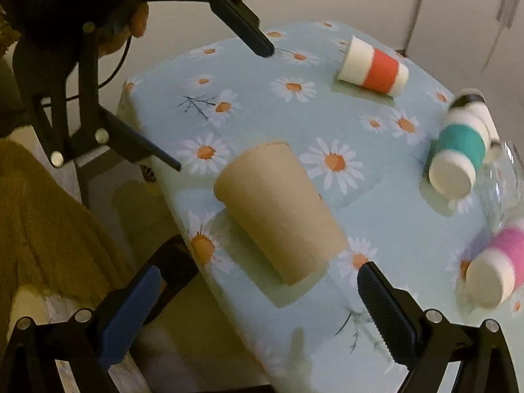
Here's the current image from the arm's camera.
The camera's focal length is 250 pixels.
[INFO] direct distance the teal-banded cup at <449, 163>–the brown paper cup at <265, 190>: 7.4 inches.
[INFO] the brown paper cup at <265, 190> estimated length: 3.4 inches.
[INFO] breadth of the brown paper cup at <265, 190>: 2.1 inches.
